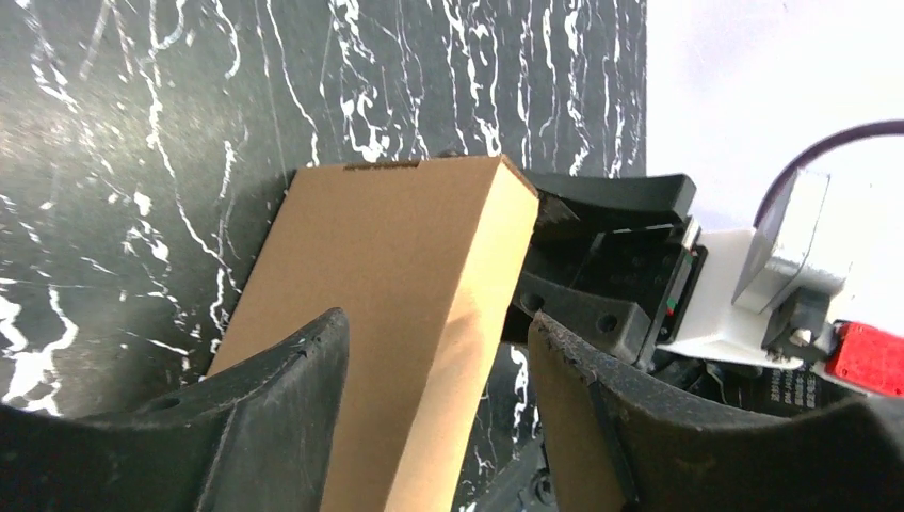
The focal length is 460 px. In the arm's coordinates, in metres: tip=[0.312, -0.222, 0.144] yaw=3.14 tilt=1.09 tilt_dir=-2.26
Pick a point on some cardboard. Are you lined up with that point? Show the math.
Cardboard: pixel (400, 237)
Spot straight below the gripper: (273, 283)
Error right in the picture ≈ 0.017 m
Error up in the picture ≈ 0.023 m
Picture right, in the arm's axes = (cos(yaw), sin(yaw)) = (cos(3.14), sin(3.14)) = (-1.000, 0.002)
Picture up, in the arm's axes = (-sin(yaw), cos(yaw)) = (-0.002, -1.000)
Move = error right × picture right + error up × picture up = 0.017 × (-1.000, 0.002) + 0.023 × (-0.002, -1.000) = (-0.017, -0.023) m
New position = tip + move = (0.312, -0.222) + (-0.017, -0.023) = (0.295, -0.245) m
Distance to move = √((-0.017)² + (-0.023)²) = 0.029 m
Lined up (within 0.02 m)? 0.029 ≥ 0.02, so no
